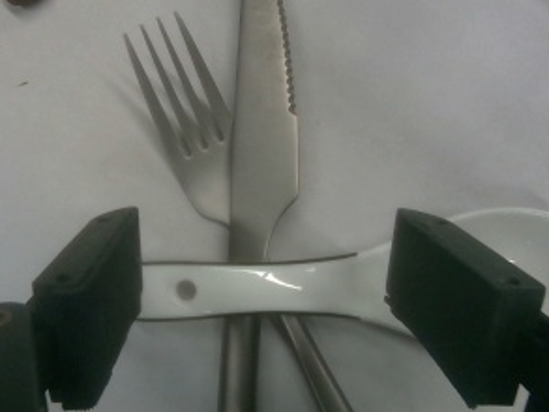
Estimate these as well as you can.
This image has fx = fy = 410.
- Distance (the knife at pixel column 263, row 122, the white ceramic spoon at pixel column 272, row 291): 5.1 cm
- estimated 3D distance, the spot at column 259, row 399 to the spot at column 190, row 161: 7.7 cm
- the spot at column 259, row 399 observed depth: 12.4 cm
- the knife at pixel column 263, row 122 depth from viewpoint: 12.7 cm
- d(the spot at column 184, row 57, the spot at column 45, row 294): 10.0 cm
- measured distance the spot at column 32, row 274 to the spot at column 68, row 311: 7.5 cm
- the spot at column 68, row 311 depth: 6.1 cm
